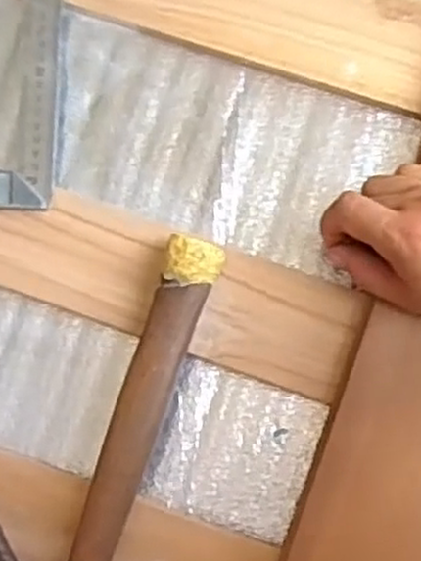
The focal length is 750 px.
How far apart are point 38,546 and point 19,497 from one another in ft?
0.120

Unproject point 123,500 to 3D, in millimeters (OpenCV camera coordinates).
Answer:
(-56, 143, 475)

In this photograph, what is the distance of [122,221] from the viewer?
53.3 centimetres

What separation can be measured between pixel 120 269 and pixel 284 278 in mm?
111

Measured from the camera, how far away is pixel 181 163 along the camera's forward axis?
0.541 metres

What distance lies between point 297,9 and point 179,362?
0.258m

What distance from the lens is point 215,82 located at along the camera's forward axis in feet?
1.794

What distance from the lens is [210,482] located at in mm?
503

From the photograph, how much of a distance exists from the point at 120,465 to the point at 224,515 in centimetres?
8.2

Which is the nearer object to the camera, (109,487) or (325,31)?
(109,487)

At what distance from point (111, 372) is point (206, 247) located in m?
0.111

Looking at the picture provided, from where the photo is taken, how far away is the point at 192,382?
0.514 meters

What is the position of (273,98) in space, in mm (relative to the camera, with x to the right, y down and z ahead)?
(44, -124, 544)

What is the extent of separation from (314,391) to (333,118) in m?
0.188

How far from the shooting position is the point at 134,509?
0.499 metres

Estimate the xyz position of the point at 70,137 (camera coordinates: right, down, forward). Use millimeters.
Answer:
(-99, -98, 548)

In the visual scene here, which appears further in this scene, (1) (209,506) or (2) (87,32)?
(2) (87,32)

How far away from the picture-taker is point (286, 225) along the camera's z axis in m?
0.531

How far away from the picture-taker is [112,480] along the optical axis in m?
0.474

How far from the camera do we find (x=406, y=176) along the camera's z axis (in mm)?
488
